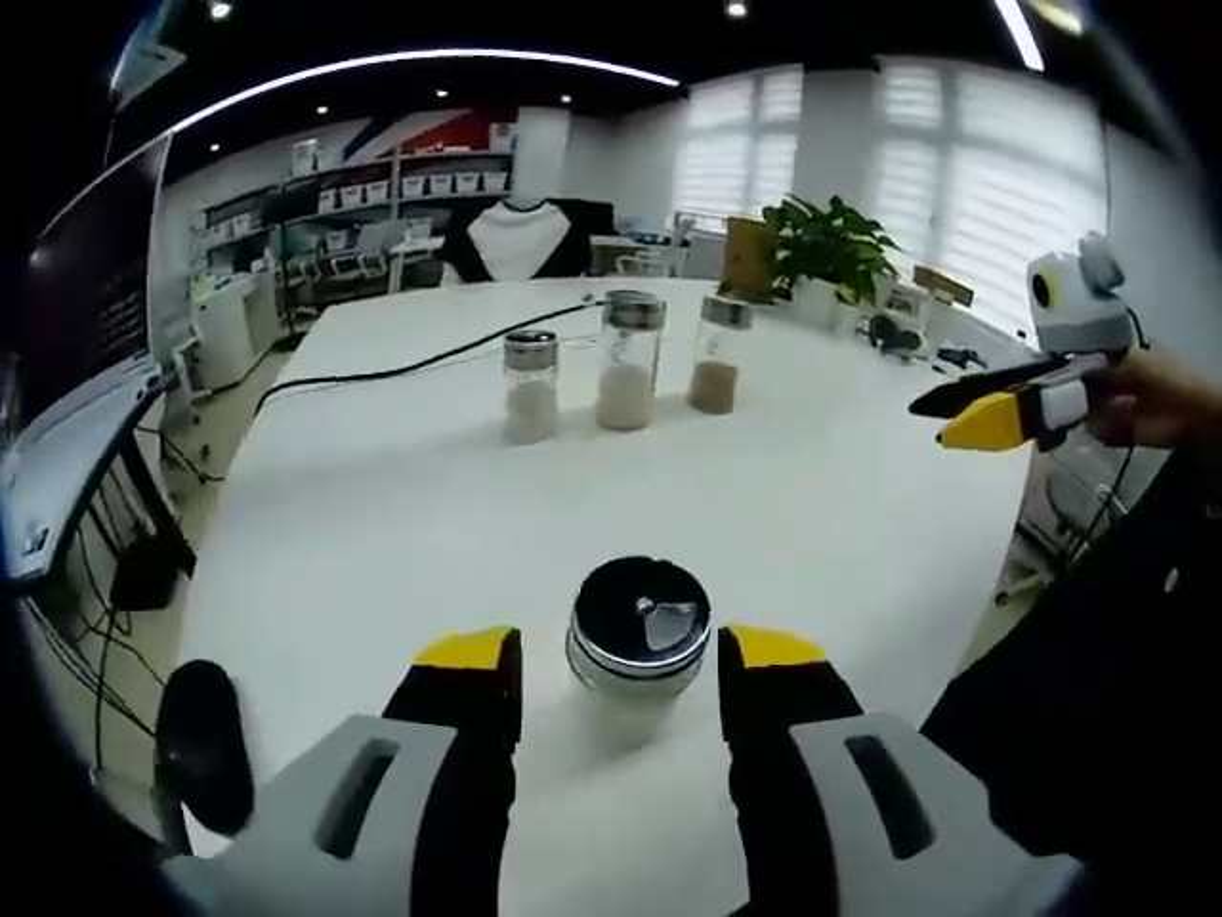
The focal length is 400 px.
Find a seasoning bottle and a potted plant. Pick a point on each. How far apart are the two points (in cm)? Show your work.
Seasoning bottle: at (634, 316), depth ≈ 32.2 cm
Potted plant: at (829, 253), depth ≈ 81.9 cm
Difference across the image ≈ 63.8 cm
Depth difference = 81.9 - 32.2 = 49.7 cm
Total distance = √(difference across the image² + depth difference²) = √(63.8² + 49.7²) = 80.9 cm
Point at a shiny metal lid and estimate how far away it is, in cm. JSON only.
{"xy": [531, 348], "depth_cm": 30.3}
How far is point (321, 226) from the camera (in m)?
3.019
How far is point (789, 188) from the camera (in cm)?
241.0
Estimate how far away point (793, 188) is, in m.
2.382
